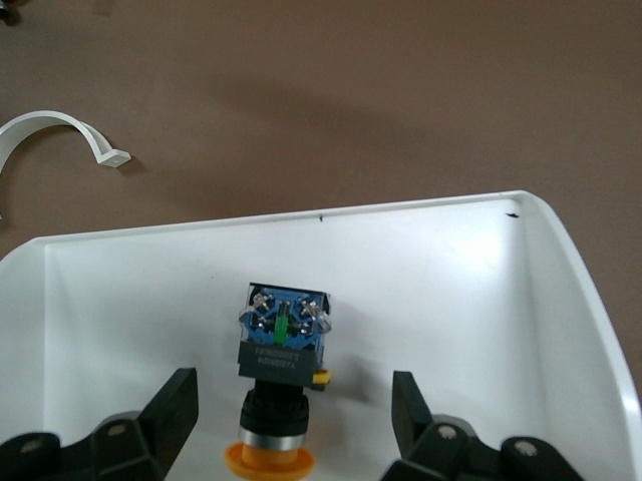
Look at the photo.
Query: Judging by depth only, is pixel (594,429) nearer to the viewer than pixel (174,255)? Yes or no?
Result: Yes
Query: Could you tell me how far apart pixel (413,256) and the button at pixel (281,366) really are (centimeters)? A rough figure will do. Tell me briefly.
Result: roughly 8 centimeters
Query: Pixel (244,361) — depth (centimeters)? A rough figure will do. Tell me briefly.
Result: 16 centimeters, roughly.
